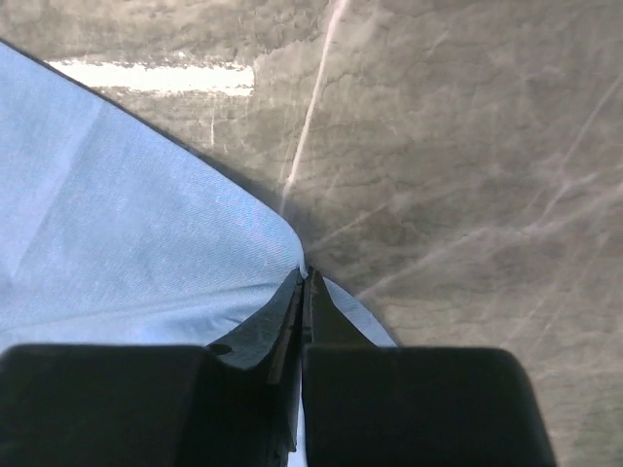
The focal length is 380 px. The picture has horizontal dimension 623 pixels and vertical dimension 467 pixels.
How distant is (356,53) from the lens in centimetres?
12.5

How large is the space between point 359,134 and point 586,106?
0.256ft

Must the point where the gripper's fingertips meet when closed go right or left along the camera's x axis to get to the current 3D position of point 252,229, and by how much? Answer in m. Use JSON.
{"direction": "left", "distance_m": 0.020}

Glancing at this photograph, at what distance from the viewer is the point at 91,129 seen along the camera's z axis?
136 mm

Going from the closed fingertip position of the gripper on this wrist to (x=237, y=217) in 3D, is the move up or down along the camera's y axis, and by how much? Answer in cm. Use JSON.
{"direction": "up", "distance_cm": 2.4}

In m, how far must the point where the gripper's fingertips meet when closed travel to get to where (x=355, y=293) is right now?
0.024

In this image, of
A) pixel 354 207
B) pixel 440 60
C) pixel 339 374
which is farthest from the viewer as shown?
pixel 354 207

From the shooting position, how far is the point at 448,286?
0.517ft

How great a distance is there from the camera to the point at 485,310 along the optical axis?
0.531 feet

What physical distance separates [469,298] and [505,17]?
0.104 metres

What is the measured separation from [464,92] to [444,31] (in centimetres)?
2.1

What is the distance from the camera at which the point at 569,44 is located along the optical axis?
122 millimetres

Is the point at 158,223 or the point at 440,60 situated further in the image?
the point at 158,223

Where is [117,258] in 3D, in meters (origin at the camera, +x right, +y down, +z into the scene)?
(-0.082, 0.011, 0.155)

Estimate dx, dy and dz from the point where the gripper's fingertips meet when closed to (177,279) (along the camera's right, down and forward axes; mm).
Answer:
(-53, 1, 8)

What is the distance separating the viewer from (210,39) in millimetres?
125

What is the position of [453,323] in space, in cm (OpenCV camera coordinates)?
(5.8, 4.0, 16.5)

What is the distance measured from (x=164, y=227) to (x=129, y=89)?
5.1cm

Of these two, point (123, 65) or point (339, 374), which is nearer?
point (339, 374)

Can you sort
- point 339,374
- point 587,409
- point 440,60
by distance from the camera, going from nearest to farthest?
point 339,374
point 440,60
point 587,409

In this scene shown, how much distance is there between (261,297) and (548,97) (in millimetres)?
128

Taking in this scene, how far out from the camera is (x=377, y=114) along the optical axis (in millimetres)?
132

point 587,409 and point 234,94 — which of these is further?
point 587,409

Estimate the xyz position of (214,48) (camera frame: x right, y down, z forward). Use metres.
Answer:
(-0.035, -0.061, 0.126)

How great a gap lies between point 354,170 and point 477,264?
0.063 meters

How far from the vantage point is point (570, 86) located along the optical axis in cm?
12.7

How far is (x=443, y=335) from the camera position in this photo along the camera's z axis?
0.167 m
